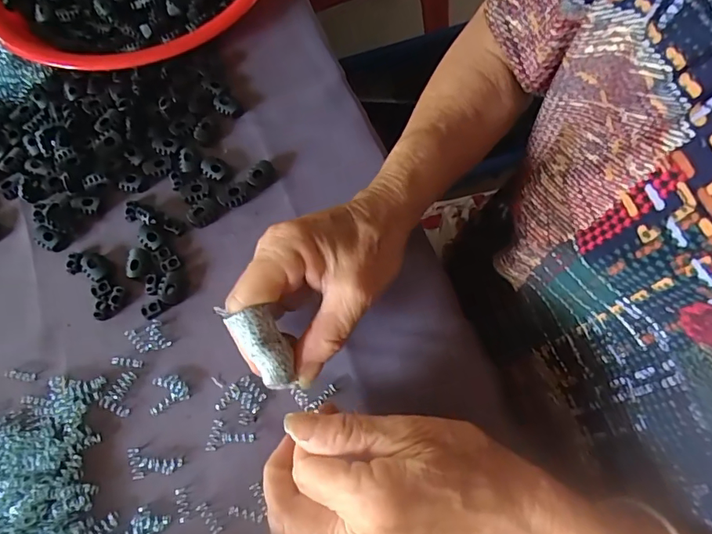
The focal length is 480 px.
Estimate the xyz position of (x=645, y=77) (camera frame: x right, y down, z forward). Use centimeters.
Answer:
(12.9, -8.5, 22.7)

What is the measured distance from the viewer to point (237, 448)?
280mm

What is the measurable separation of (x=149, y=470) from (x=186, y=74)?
0.956ft

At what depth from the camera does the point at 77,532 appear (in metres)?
0.26

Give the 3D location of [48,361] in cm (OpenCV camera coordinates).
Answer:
(-19.9, 6.1, 29.7)

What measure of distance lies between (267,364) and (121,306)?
0.448 ft

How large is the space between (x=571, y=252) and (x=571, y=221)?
1.7 cm

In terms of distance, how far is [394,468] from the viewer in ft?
0.69

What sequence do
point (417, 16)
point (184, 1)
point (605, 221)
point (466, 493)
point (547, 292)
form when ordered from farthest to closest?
point (417, 16) → point (184, 1) → point (547, 292) → point (605, 221) → point (466, 493)

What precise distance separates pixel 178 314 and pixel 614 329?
0.845 ft

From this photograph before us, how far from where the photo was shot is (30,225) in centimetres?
32.6

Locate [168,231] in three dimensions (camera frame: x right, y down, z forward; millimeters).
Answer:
(-132, -25, 328)

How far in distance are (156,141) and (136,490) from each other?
240mm

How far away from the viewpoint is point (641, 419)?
10.05 inches

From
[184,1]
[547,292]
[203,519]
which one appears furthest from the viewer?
[184,1]

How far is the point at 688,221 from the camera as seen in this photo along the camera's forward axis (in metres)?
0.20

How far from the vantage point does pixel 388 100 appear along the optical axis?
69.4cm

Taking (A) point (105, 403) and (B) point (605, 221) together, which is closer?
(B) point (605, 221)

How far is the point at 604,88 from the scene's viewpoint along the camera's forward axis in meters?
0.26

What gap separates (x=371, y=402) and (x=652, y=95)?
0.687 feet

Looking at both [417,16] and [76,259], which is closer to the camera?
[76,259]

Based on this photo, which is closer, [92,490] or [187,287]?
[92,490]

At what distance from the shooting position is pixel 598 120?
0.879ft
